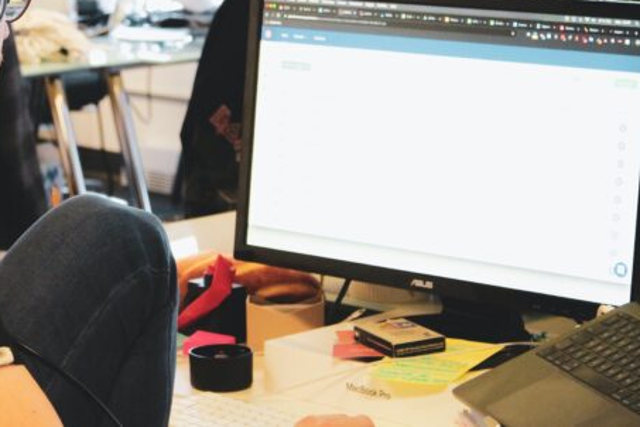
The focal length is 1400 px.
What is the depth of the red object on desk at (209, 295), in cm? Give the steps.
Endpoints: (229, 258), (183, 331)
Physical size: about 10.1 cm
Size in pixels = sqrt((229 - 183)^2 + (331 - 258)^2) = 86 px
Depth = focal length * physical size / size in pixels = 1400 * 10.1 / 86 = 164.4 cm
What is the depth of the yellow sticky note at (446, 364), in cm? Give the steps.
Endpoints: (384, 381), (500, 344)
Physical size: about 13.0 cm
Size in pixels = sqrt((500 - 384)^2 + (381 - 344)^2) = 122 px
Depth = focal length * physical size / size in pixels = 1400 * 13.0 / 122 = 149.2 cm
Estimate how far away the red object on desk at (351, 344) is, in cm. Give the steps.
Endpoints: (332, 352), (384, 356)
Physical size: about 5.8 cm
Size in pixels = sqrt((384 - 332)^2 + (356 - 352)^2) = 52 px
Depth = focal length * physical size / size in pixels = 1400 * 5.8 / 52 = 156.2 cm
